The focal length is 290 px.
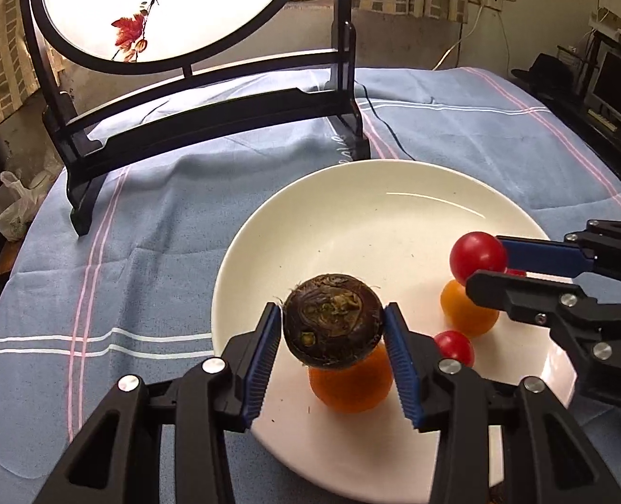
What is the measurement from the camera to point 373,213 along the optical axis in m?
0.24

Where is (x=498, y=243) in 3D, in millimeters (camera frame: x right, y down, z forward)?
(90, -3, 120)

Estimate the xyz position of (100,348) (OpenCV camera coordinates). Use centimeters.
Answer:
(-16.9, 7.8, 18.0)

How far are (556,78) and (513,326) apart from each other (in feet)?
3.96

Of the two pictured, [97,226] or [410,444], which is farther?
[97,226]

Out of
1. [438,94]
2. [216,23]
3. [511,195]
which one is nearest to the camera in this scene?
[216,23]

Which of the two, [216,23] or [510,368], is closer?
[510,368]

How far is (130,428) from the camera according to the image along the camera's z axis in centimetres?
5.3

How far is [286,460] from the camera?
4.44 inches

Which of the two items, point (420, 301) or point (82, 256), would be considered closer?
point (420, 301)

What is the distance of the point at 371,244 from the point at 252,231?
0.299ft

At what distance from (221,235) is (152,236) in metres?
0.07

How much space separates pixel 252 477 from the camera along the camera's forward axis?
0.13m

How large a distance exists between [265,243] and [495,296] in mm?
154

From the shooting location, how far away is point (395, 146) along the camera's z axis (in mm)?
322

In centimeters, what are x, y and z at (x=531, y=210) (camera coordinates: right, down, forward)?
(23.9, -4.3, 24.9)

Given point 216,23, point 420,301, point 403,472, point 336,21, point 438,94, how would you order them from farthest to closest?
point 438,94, point 336,21, point 216,23, point 420,301, point 403,472

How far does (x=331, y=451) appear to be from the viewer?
0.425 ft

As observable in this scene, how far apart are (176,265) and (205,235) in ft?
0.13

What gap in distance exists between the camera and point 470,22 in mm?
718

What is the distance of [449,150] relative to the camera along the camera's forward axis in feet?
1.03

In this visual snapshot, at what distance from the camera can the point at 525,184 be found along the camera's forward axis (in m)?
0.27

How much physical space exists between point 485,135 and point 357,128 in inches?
8.16
